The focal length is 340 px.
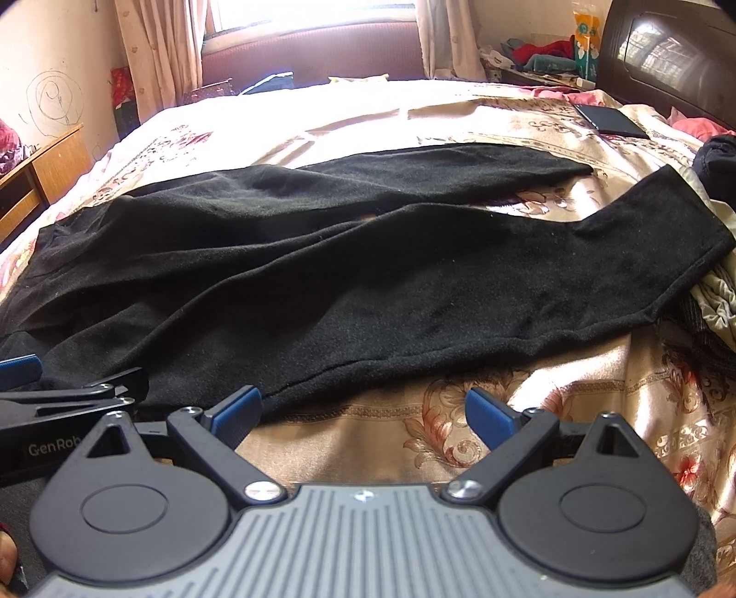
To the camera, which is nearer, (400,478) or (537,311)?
(400,478)

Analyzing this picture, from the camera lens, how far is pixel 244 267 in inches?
10.73

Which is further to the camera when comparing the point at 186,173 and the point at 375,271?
the point at 186,173

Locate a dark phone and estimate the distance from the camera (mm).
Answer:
(612,121), 695 mm

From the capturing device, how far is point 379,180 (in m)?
0.39

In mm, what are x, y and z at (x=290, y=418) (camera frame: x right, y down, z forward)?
(-44, 65, 196)

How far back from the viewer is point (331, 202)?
1.090ft

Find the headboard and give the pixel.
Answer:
[667,55]

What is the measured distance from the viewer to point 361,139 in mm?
518

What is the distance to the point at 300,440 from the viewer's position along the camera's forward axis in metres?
0.19

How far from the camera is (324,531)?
45 millimetres

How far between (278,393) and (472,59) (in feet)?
7.20

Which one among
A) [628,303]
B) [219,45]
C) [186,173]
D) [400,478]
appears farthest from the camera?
[219,45]

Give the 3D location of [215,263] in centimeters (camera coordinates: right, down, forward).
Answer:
(-12.4, -4.0, 27.0)

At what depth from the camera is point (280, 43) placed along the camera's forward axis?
60.93 inches

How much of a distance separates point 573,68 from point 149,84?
2.46 metres

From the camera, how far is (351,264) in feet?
0.86

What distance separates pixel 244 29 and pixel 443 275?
7.314 feet

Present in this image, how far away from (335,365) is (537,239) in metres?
0.22
